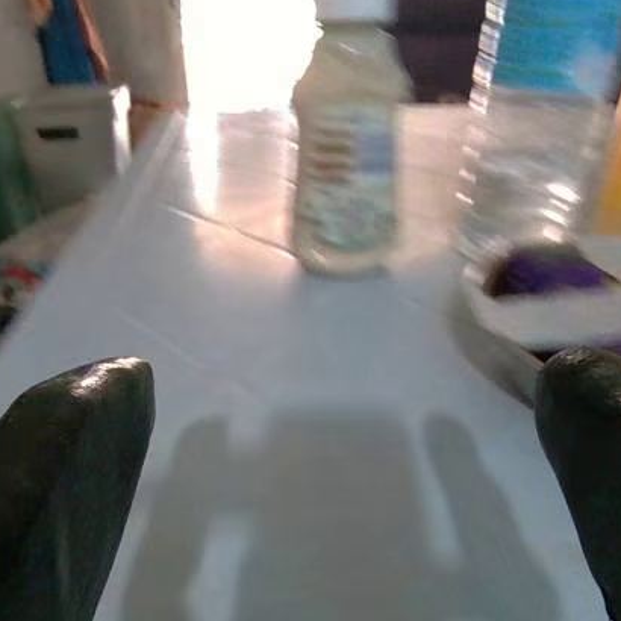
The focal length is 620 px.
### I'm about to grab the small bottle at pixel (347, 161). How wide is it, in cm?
Around 4.9 centimeters across.

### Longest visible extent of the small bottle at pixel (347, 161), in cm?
11.6 centimeters, roughly.

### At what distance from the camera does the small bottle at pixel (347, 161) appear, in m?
Around 0.297 meters.

